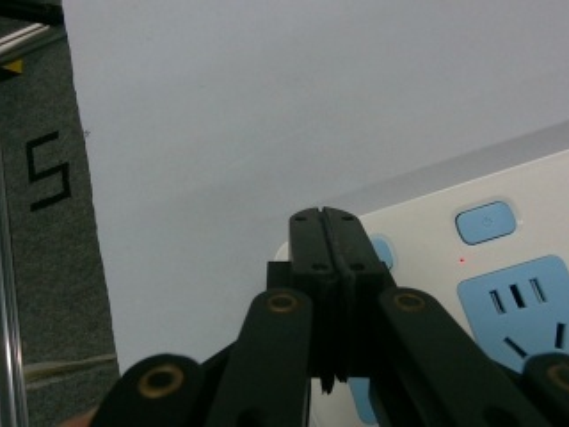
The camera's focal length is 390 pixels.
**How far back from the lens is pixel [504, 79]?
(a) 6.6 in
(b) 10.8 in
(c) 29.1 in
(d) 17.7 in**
a

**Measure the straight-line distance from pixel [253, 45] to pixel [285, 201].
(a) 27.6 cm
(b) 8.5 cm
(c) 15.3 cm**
b

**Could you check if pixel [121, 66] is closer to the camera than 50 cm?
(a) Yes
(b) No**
a

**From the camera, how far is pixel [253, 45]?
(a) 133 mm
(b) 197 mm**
b

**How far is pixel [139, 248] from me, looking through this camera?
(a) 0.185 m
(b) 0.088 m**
a

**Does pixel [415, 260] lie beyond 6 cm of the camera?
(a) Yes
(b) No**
a

